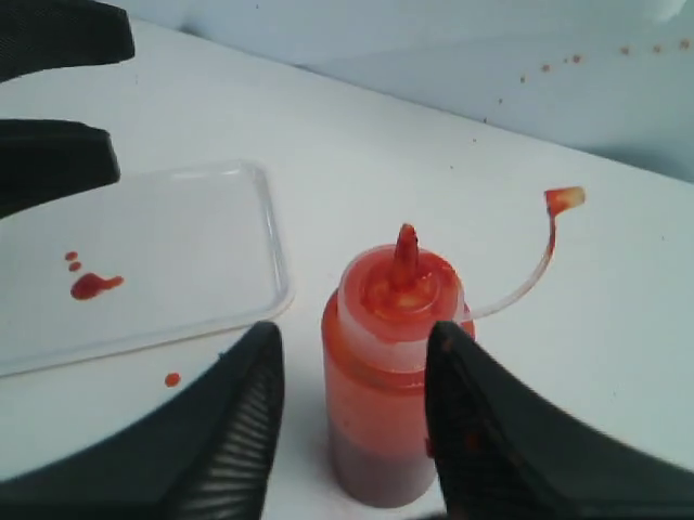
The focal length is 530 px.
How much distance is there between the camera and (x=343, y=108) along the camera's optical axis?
61.9 centimetres

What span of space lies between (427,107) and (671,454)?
0.413 metres

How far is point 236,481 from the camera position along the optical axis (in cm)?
8.0

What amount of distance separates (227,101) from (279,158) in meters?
0.127

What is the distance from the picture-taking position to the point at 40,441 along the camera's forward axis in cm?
35.7

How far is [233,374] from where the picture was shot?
9.1cm

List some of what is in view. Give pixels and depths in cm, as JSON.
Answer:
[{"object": "bottle", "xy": [390, 380], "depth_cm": 22.3}]

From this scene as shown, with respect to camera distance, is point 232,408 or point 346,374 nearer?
point 232,408

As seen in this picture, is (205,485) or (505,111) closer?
(205,485)

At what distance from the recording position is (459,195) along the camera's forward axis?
1.702 ft

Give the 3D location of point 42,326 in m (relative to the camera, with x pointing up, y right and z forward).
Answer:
(-0.069, -0.234, 0.417)

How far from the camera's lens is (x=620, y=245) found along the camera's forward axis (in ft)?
1.559

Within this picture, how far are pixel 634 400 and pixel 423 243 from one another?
0.651ft

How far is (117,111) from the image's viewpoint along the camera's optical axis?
61.3 cm

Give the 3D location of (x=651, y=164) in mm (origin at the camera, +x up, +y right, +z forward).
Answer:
(74, 305, 539)

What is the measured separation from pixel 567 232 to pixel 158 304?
0.359 meters

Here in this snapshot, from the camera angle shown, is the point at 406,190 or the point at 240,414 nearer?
the point at 240,414

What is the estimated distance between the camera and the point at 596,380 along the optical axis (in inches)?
15.26
